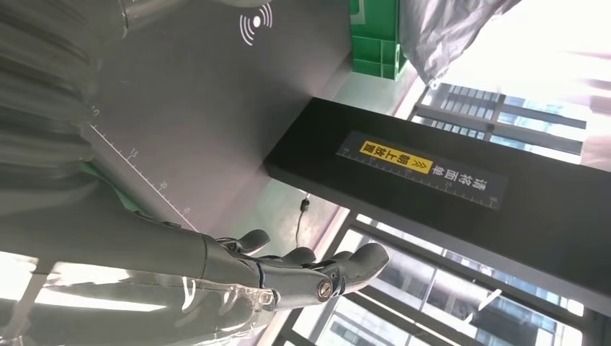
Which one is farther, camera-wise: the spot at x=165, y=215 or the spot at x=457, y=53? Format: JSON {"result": "spot at x=457, y=53"}
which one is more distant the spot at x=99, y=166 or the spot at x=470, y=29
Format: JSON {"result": "spot at x=470, y=29"}
